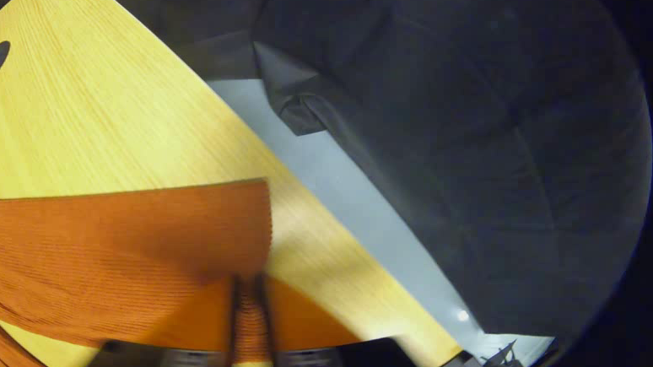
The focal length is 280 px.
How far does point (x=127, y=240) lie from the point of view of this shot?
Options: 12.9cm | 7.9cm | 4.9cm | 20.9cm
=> 12.9cm
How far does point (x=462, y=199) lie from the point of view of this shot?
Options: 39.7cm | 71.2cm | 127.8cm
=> 71.2cm
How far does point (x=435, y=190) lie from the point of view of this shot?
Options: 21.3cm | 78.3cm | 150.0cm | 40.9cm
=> 78.3cm
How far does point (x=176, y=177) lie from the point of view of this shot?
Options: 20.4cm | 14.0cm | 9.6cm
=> 14.0cm
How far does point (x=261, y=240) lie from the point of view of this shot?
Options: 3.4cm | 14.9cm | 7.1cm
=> 14.9cm
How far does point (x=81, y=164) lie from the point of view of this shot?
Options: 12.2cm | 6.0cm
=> 12.2cm
